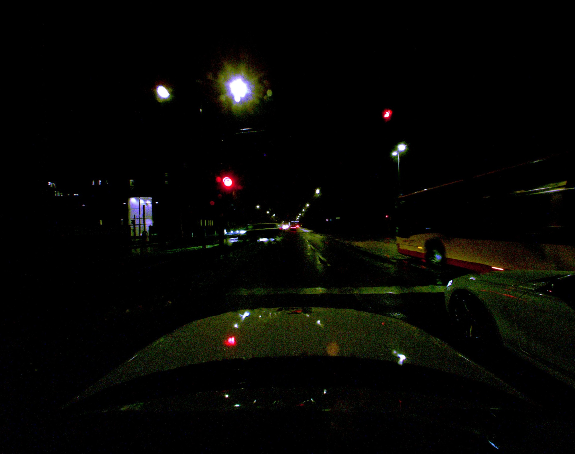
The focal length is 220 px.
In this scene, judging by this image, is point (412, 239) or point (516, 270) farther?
point (412, 239)

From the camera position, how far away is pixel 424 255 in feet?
26.0

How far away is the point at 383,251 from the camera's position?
12.3 meters

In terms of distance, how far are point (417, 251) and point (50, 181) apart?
993cm

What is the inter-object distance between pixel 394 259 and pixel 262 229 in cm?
1609

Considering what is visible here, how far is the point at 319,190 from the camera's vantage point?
175 feet

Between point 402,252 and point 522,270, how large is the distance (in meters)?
7.02

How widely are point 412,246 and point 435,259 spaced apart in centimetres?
144

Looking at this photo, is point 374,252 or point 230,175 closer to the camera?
point 230,175

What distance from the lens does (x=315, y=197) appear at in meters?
57.9

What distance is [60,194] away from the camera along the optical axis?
9.39ft

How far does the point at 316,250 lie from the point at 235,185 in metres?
6.86

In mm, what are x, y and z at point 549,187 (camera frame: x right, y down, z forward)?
(5798, -846, 4833)

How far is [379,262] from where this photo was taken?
8.71 m

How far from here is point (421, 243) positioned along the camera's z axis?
8.08m

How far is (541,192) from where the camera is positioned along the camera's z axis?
567 cm

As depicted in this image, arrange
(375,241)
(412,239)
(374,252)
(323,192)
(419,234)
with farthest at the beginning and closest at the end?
1. (323,192)
2. (375,241)
3. (374,252)
4. (412,239)
5. (419,234)

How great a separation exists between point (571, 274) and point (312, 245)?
48.4 feet

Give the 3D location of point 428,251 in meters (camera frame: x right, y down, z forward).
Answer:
(4.90, 0.90, 7.69)

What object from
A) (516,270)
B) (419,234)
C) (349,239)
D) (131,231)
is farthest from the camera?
(131,231)

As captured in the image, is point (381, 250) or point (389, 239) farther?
point (389, 239)

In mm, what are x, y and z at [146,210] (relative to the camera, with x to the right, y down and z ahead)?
(-19376, -1957, 28644)

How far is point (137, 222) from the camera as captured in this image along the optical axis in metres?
28.2
